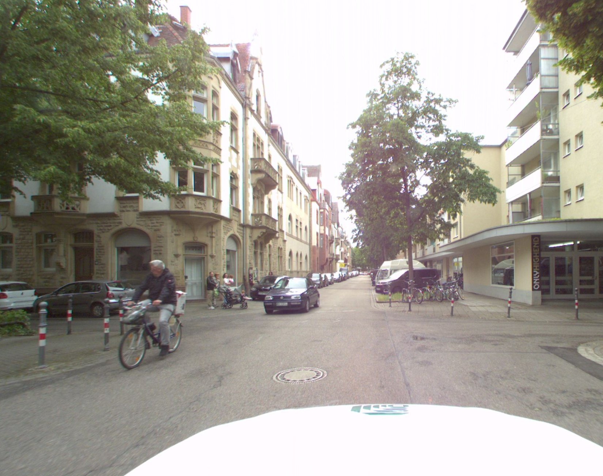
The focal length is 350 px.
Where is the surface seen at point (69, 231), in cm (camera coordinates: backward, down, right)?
(-2142, -16, -1162)

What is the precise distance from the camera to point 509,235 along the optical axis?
14.4 metres

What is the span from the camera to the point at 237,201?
918 inches

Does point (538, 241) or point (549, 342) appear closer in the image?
point (549, 342)

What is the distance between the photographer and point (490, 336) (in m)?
7.12

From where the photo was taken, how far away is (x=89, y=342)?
8.65 metres

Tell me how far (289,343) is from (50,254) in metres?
19.3

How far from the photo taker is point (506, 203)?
2710 centimetres

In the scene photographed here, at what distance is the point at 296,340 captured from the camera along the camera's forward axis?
7630 mm

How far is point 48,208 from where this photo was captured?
2066cm

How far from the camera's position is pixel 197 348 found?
731cm

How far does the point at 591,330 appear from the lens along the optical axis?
291 inches

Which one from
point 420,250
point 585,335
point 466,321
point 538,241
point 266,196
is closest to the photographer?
point 585,335

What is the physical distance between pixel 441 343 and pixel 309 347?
2617 millimetres

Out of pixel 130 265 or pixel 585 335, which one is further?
pixel 130 265

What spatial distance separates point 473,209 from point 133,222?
80.3ft

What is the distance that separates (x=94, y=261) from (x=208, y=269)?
5.63m

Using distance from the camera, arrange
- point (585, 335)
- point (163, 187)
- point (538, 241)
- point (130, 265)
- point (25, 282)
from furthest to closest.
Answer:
point (130, 265)
point (25, 282)
point (538, 241)
point (163, 187)
point (585, 335)

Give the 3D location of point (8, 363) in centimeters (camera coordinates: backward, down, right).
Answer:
(-687, 211, -472)

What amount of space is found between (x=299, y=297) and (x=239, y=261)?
1032cm

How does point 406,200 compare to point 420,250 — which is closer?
point 406,200

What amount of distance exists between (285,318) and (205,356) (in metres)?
5.37

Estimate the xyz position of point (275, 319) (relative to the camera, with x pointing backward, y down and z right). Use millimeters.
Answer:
(-11735, 2620, -749)
